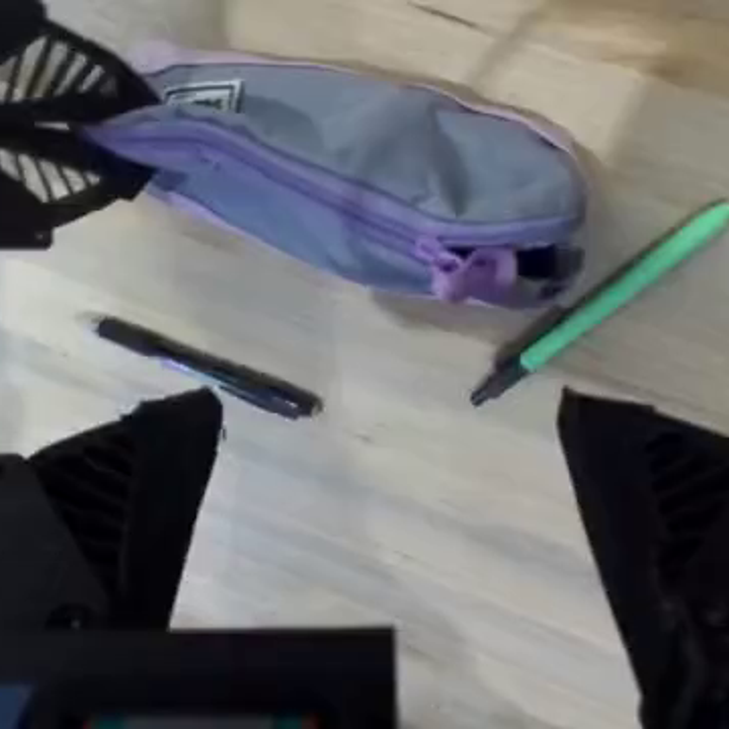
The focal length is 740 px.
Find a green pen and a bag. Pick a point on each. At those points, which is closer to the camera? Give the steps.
Green pen: at (705, 223), depth ≈ 31.5 cm
Bag: at (399, 183), depth ≈ 27.2 cm
Depths: 27.2 < 31.5
Closer: bag
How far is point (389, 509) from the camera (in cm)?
41.2
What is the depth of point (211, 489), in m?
0.437
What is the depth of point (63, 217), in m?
0.280
